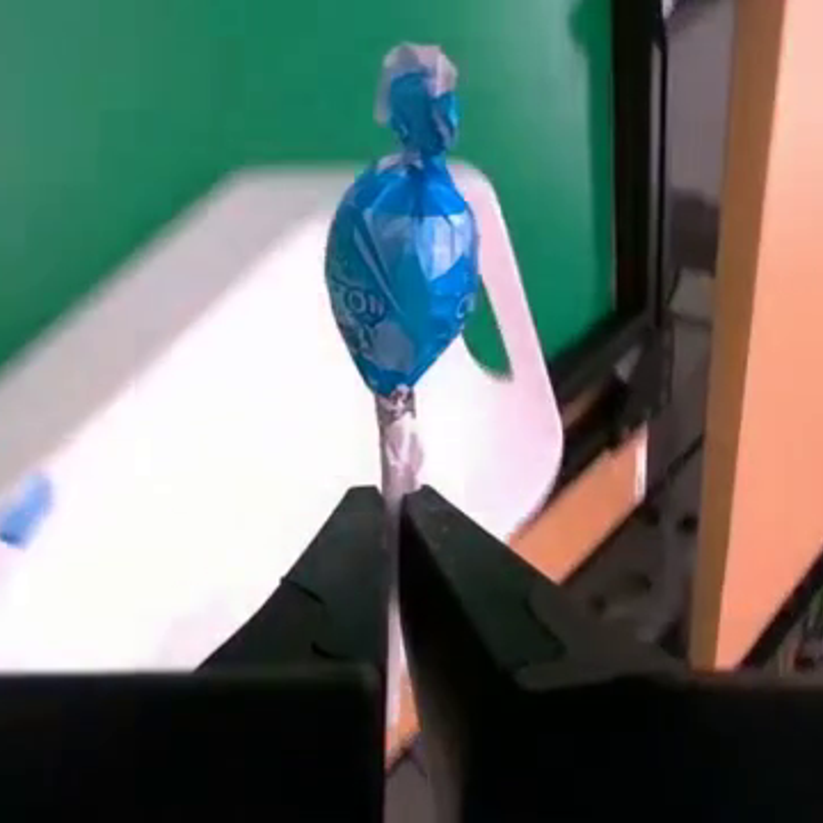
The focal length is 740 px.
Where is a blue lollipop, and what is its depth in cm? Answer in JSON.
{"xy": [401, 270], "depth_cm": 8.6}
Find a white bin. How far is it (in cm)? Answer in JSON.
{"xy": [179, 494], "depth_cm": 26.1}
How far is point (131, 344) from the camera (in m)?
0.185
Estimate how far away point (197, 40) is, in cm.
21.2
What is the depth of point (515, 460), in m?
0.265
